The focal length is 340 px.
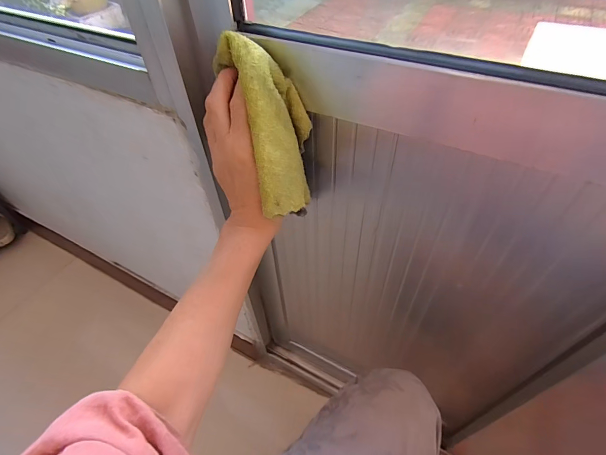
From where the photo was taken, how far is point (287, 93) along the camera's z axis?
0.335m

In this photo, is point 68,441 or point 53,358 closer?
point 68,441

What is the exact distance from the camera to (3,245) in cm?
134.3

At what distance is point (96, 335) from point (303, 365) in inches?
40.50

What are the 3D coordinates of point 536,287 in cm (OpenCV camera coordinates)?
(42.3, 11.0, 61.5)

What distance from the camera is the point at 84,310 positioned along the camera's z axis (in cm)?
139.1

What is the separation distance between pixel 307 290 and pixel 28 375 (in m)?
1.156

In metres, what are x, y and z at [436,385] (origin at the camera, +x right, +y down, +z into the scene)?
(0.312, 0.369, 0.791)

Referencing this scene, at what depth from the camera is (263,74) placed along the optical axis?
0.307 metres

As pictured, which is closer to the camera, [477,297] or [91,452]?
[91,452]

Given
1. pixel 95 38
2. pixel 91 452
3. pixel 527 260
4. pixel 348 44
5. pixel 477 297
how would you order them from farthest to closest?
pixel 477 297 > pixel 527 260 > pixel 95 38 > pixel 348 44 > pixel 91 452

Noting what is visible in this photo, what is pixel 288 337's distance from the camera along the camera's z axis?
889 millimetres

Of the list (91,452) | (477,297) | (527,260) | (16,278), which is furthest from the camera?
(16,278)

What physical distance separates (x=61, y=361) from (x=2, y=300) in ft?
1.055

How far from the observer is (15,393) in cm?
122.2

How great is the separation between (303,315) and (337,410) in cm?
42.2

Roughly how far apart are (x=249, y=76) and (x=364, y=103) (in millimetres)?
426

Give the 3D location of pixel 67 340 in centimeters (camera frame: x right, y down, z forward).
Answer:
(-94.1, 45.1, 135.8)

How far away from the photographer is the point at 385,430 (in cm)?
42.9

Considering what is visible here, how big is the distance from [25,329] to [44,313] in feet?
0.241

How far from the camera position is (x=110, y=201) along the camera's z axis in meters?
0.807

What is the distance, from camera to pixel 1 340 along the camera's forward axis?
3.822 feet
